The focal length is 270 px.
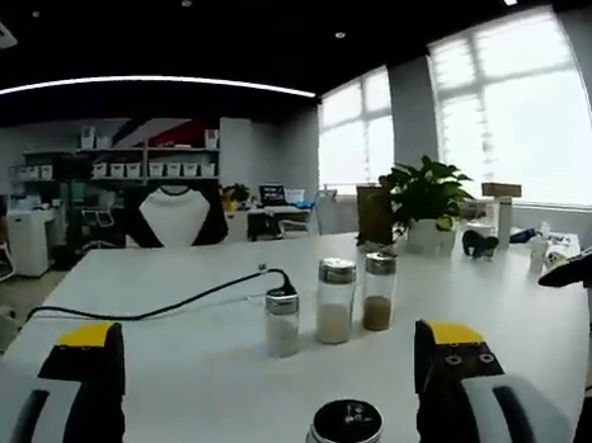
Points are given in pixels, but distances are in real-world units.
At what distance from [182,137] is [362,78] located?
3.473 metres

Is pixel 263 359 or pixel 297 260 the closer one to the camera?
pixel 263 359

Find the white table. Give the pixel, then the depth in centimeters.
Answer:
[186, 389], 24.4 centimeters

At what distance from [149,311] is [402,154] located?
304.1 cm

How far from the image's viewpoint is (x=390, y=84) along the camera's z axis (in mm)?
2867

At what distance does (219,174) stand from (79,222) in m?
2.734

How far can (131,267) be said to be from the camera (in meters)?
0.674

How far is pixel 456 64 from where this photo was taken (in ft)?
6.751

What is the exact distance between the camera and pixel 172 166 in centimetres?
449.7

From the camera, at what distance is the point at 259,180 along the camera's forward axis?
536.7cm

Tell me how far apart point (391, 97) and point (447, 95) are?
794 mm

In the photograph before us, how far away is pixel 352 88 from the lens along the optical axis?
141.15 inches

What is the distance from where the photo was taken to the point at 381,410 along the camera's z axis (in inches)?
8.66

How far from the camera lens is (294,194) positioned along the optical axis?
3720mm

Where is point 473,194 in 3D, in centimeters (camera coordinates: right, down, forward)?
(171.5, -23.0, 216.2)

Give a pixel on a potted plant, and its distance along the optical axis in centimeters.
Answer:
(428, 201), 91.2 centimeters

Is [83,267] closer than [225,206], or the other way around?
[83,267]

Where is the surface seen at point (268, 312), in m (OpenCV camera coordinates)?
(-0.033, 0.118, 0.330)

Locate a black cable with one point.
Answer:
(163, 306)

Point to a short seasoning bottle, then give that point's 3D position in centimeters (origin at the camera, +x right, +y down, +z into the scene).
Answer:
[343, 432], at (3.0, 12.0, 11.6)

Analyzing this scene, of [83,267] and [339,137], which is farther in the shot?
[339,137]
